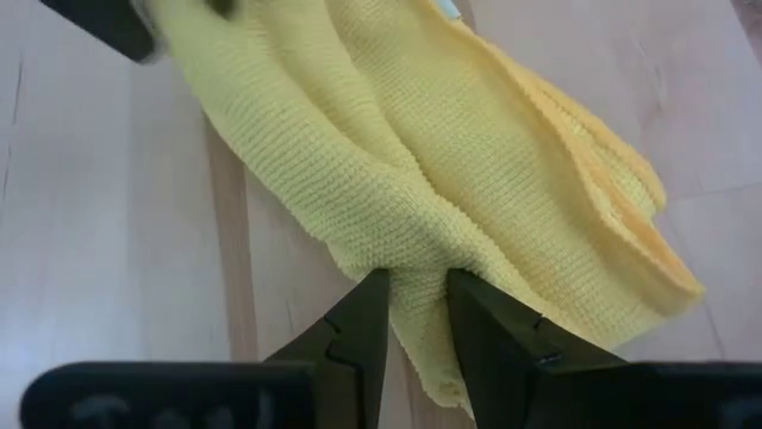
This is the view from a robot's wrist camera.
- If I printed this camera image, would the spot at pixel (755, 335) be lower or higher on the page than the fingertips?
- Lower.
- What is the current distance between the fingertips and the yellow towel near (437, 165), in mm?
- Roughly 35 mm.
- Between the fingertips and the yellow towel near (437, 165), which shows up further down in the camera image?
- The fingertips.
